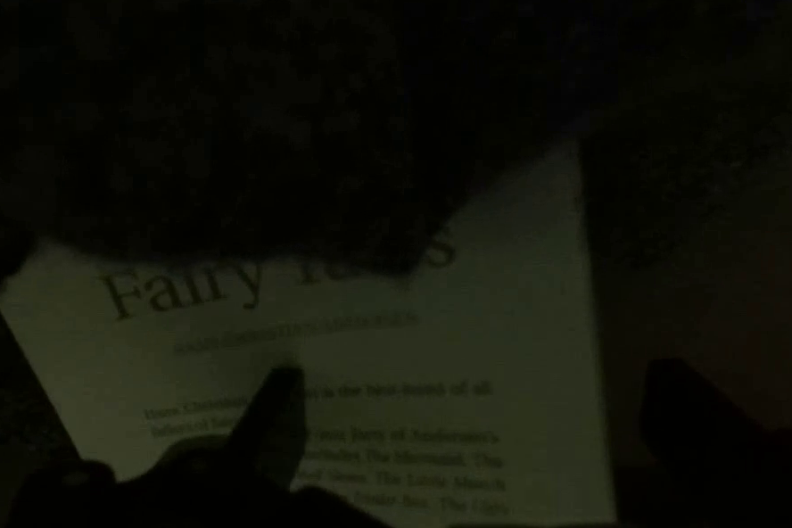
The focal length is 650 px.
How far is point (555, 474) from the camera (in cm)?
13.7
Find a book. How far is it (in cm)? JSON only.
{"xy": [448, 356], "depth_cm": 13.4}
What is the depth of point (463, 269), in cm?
12.5
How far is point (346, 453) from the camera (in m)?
0.15
